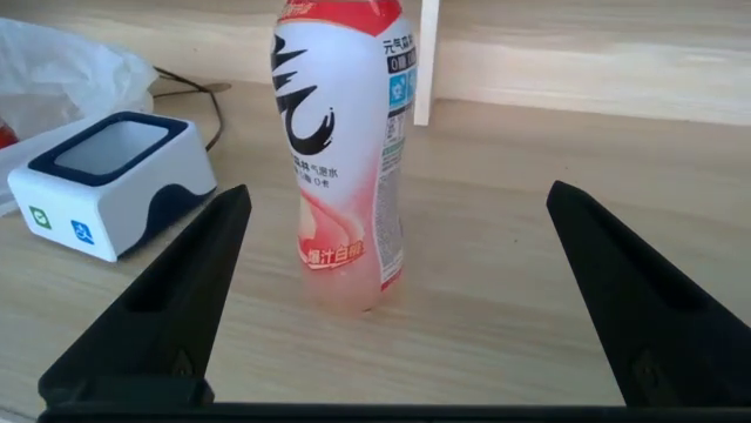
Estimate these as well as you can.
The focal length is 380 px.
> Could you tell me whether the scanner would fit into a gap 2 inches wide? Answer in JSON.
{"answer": false}
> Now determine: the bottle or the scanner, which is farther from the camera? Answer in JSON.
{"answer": "scanner"}
